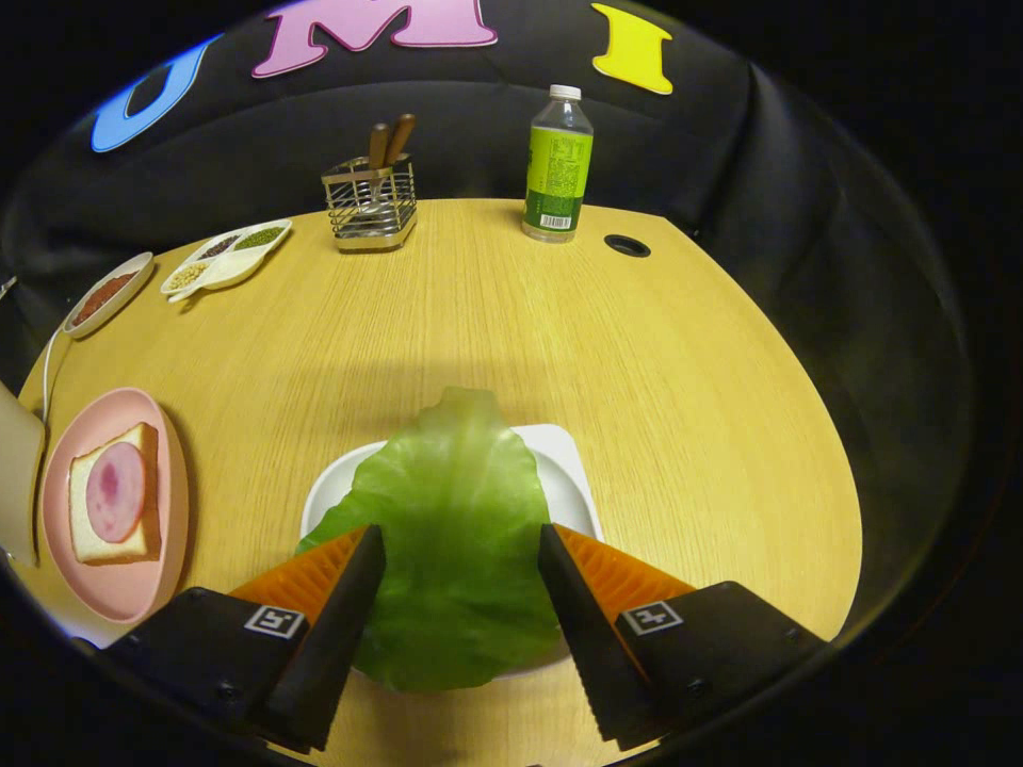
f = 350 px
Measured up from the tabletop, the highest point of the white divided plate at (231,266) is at 1.9 centimetres.
